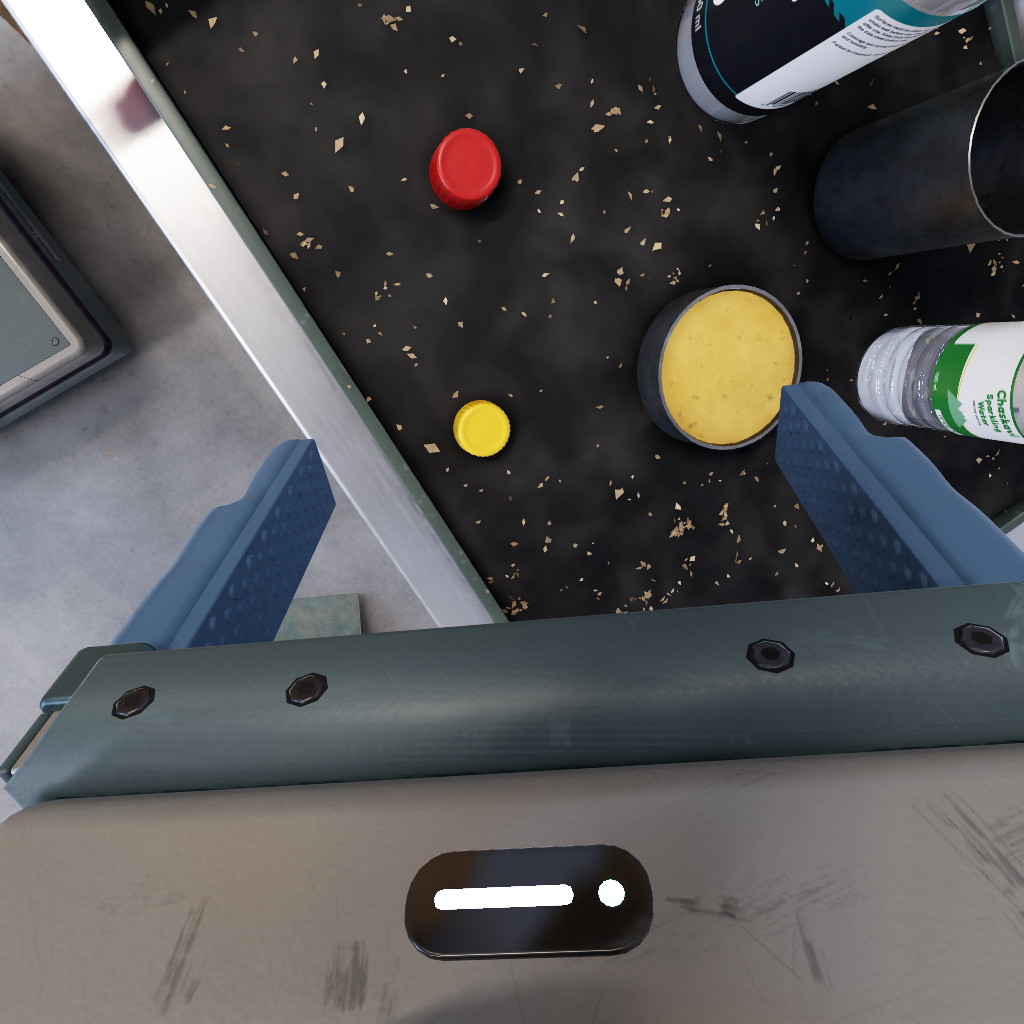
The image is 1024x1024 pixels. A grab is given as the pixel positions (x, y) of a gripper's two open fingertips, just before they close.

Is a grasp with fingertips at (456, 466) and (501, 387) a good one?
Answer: Yes

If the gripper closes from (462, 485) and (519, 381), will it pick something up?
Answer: Yes

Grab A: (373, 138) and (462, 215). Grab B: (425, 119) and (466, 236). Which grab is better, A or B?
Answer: B

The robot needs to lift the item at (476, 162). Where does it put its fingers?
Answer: [[419, 132], [502, 212]]

